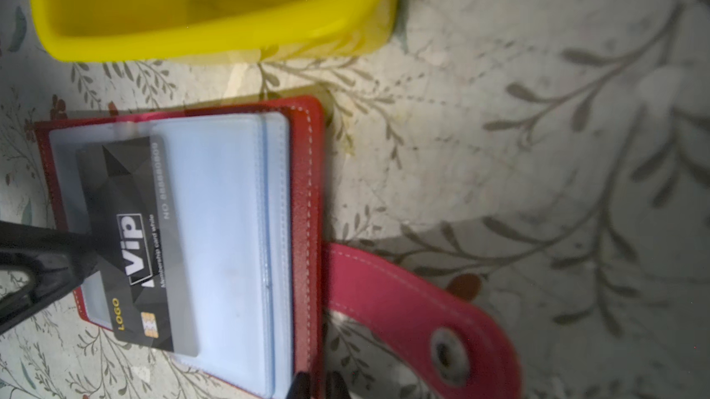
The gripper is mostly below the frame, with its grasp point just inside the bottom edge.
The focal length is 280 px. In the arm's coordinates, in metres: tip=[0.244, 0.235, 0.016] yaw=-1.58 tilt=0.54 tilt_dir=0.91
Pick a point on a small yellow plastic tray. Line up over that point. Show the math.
Small yellow plastic tray: at (97, 21)
Where the gripper would land: (324, 387)
Gap right in the picture ≈ -0.052 m
Gap up in the picture ≈ 0.105 m
Picture right, in the arm's axes = (cos(yaw), sin(yaw)) = (cos(-1.58), sin(-1.58)) = (-0.009, -1.000)
Picture up, in the arm's axes = (-sin(yaw), cos(yaw)) = (1.000, -0.009)
Move = gap right · picture right + gap up · picture up = -0.052 · (-0.009, -1.000) + 0.105 · (1.000, -0.009) = (0.105, 0.051) m
Goal = tip + move = (0.244, 0.235) + (0.105, 0.051) = (0.349, 0.286) m
Distance to move = √(0.105² + 0.051²) = 0.117 m
Already lined up (within 0.02 m)? 0.117 ≥ 0.02, so no
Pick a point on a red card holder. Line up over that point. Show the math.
Red card holder: at (300, 109)
Where the gripper would land: (324, 387)
Gap right in the picture ≈ -0.007 m
Gap up in the picture ≈ 0.085 m
Picture right, in the arm's axes = (cos(yaw), sin(yaw)) = (cos(-1.58), sin(-1.58)) = (-0.009, -1.000)
Picture up, in the arm's axes = (-sin(yaw), cos(yaw)) = (1.000, -0.009)
Move = gap right · picture right + gap up · picture up = -0.007 · (-0.009, -1.000) + 0.085 · (1.000, -0.009) = (0.085, 0.006) m
Goal = tip + move = (0.244, 0.235) + (0.085, 0.006) = (0.329, 0.241) m
Distance to move = √(0.085² + 0.006²) = 0.085 m
Already lined up (within 0.02 m)? 0.085 ≥ 0.02, so no
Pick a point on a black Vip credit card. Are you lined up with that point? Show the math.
Black Vip credit card: at (117, 176)
Where the gripper would land: (324, 387)
Gap right in the picture ≈ -0.085 m
Gap up in the picture ≈ 0.066 m
Picture right, in the arm's axes = (cos(yaw), sin(yaw)) = (cos(-1.58), sin(-1.58)) = (-0.009, -1.000)
Picture up, in the arm's axes = (-sin(yaw), cos(yaw)) = (1.000, -0.009)
Move = gap right · picture right + gap up · picture up = -0.085 · (-0.009, -1.000) + 0.066 · (1.000, -0.009) = (0.067, 0.084) m
Goal = tip + move = (0.244, 0.235) + (0.067, 0.084) = (0.311, 0.319) m
Distance to move = √(0.067² + 0.084²) = 0.107 m
Lined up (within 0.02 m)? 0.107 ≥ 0.02, so no
